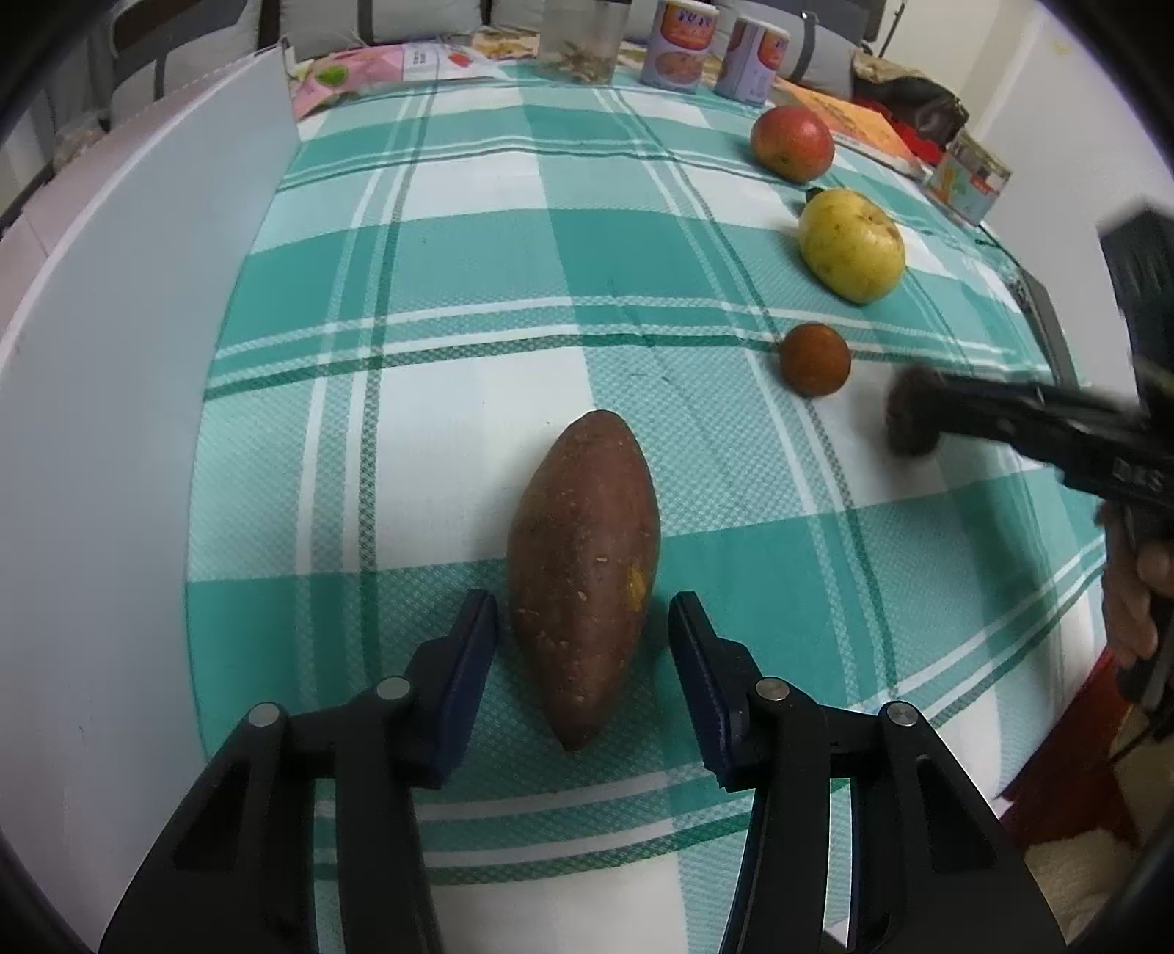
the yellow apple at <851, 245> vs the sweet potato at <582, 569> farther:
The yellow apple.
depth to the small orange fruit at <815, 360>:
16.0 cm.
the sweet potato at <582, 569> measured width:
3.6 cm.
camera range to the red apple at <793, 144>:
23.3 cm.
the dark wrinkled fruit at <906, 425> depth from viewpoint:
14.7 cm.
